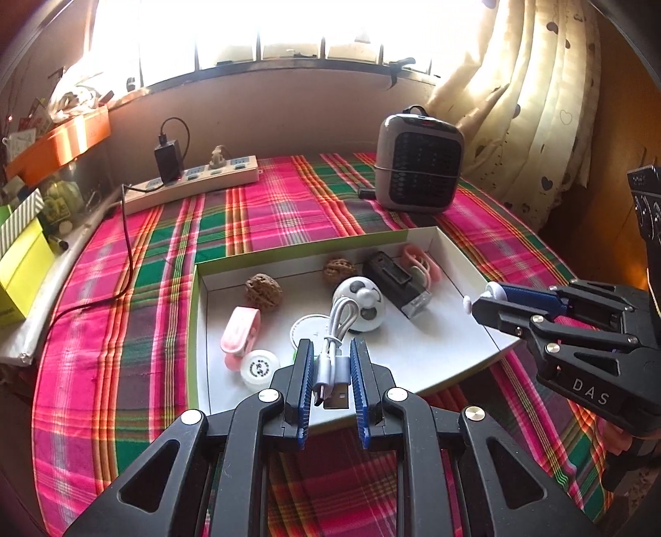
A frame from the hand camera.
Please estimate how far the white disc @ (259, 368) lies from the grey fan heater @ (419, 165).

28.4 cm

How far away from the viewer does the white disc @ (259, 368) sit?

15.1 cm

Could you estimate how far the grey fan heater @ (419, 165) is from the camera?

28.1 cm

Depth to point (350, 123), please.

51.1 cm

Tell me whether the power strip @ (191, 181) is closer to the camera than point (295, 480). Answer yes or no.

no

